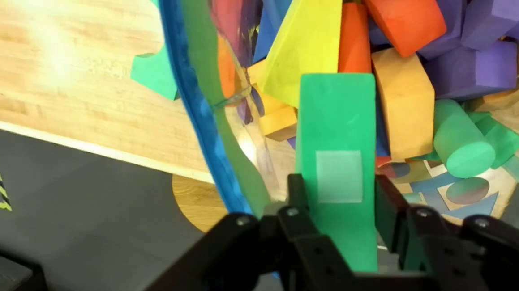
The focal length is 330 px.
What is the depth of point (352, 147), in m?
0.16
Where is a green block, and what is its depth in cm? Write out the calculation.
Location: (336, 112)
Endpoints: (301, 173), (374, 172)
Span in the image = √((374 − 301)² + (173 − 172)²) = 73 px
True span ≈ 3.5 cm
Depth = focal length × true span / span in the image = 330 × 3.5 / 73 = 15.8 cm
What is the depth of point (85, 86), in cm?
54.9
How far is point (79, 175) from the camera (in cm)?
198.7
